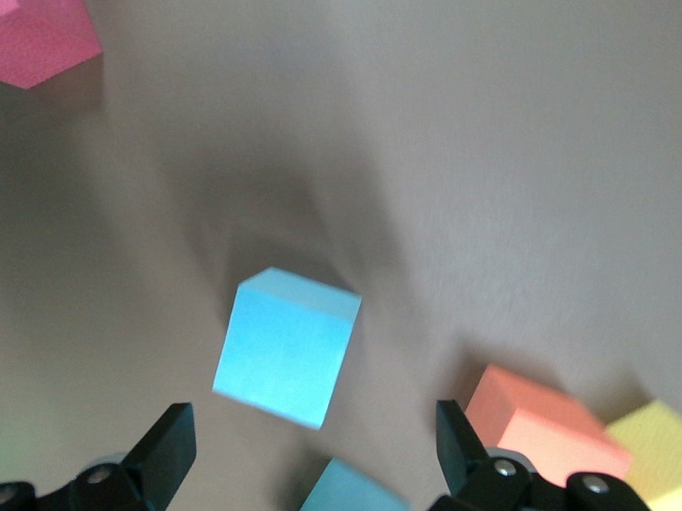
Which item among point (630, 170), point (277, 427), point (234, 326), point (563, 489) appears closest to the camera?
point (563, 489)

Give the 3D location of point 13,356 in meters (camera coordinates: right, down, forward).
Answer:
(-0.232, 0.070, 0.288)

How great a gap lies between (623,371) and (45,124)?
15.43 inches

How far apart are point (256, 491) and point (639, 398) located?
0.250m

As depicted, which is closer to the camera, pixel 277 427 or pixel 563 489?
pixel 563 489

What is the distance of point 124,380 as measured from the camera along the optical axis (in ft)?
0.919

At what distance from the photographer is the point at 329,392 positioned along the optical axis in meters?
0.205

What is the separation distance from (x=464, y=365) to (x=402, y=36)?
0.197 meters

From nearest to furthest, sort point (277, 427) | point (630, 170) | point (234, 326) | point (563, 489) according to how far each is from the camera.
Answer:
point (563, 489) → point (234, 326) → point (630, 170) → point (277, 427)

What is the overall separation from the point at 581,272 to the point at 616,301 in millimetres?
27

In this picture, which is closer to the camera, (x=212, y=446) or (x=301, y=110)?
(x=301, y=110)

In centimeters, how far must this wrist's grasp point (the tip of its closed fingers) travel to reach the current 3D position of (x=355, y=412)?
10.9

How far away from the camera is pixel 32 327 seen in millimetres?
283

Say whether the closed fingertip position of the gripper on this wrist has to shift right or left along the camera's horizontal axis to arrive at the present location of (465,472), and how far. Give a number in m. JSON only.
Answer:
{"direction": "right", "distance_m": 0.045}

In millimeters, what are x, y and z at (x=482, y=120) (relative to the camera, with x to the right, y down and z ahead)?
(79, -78, 233)

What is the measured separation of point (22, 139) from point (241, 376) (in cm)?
21.7

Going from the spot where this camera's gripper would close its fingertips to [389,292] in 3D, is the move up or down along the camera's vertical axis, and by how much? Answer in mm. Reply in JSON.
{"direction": "up", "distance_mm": 38}

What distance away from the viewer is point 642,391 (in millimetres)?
243

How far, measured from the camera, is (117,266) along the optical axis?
27.0 cm

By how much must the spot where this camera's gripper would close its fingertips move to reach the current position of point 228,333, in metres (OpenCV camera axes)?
(-0.047, -0.021, 0.045)

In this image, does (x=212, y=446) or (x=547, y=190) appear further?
(x=212, y=446)

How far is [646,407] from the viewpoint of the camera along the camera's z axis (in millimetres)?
245

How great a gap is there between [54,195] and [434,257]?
0.249m

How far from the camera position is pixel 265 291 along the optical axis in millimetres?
209

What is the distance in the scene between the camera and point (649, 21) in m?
0.218

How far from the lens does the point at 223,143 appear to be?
0.252 m

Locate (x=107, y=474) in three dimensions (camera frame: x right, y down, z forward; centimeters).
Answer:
(-6.0, 5.5, 10.3)
